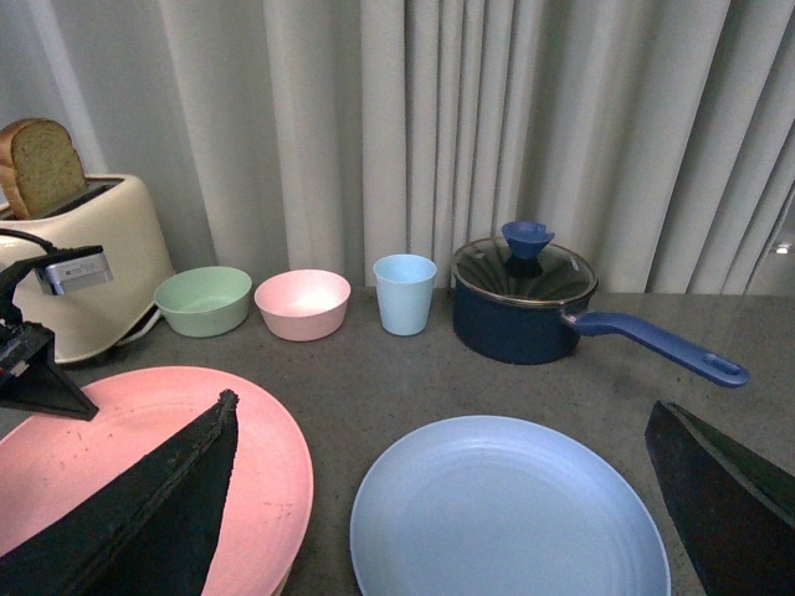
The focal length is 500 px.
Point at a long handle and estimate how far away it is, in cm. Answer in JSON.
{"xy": [722, 371], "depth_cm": 41.5}
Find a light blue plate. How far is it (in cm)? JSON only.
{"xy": [478, 505], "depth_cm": 39.7}
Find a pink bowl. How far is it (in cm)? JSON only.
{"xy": [302, 303], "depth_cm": 66.3}
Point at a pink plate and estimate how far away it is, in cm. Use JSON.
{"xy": [56, 460], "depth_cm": 38.8}
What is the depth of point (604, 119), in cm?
61.3
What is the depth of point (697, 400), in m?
0.521
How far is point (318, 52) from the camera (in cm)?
57.5
